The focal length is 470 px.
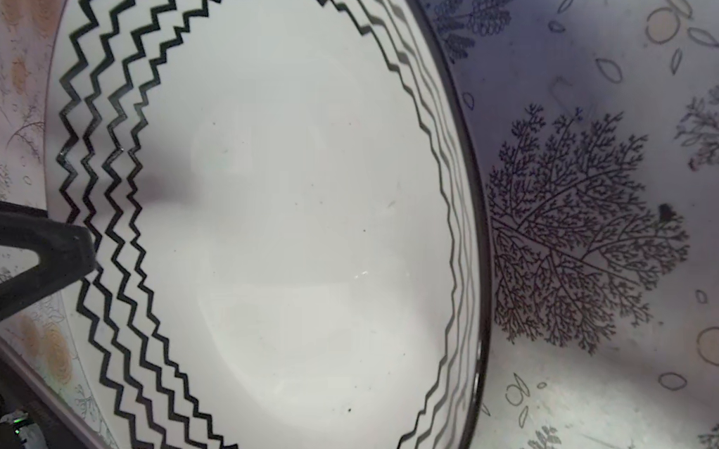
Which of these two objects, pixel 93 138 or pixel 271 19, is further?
pixel 93 138

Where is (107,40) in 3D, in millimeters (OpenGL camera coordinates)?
(-87, 61, -200)

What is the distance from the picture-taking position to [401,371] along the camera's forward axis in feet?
0.50

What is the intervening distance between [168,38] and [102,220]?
3.11 inches

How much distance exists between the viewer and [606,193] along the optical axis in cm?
11.4

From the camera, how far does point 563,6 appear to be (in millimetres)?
119

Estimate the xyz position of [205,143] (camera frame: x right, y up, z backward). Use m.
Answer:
(-0.058, 0.029, -0.207)

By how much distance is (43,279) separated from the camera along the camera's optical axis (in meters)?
0.19

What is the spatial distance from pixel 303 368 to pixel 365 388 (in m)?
0.03

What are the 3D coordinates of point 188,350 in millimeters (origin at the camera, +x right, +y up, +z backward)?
(-72, -53, -223)

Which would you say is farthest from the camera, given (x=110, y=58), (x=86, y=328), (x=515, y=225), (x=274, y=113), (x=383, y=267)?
(x=86, y=328)

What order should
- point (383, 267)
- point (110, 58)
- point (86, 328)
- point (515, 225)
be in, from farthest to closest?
point (86, 328) → point (110, 58) → point (383, 267) → point (515, 225)

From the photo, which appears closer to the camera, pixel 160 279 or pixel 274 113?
pixel 274 113

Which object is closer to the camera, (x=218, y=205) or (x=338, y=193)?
(x=338, y=193)

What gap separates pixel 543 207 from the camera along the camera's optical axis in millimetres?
125

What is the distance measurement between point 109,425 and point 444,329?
15.5 centimetres

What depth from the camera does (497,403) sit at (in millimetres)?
139

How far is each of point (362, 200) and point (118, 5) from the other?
0.11 metres

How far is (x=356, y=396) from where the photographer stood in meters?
0.17

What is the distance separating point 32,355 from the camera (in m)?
0.39

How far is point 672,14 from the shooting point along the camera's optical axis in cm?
10.1

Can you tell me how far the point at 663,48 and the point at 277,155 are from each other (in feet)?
0.42

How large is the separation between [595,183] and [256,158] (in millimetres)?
123
